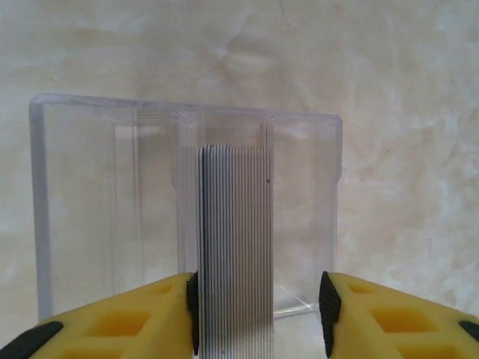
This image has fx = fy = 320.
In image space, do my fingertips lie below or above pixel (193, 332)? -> above
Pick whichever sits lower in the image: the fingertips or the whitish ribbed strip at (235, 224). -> the fingertips
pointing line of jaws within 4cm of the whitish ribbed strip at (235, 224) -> yes
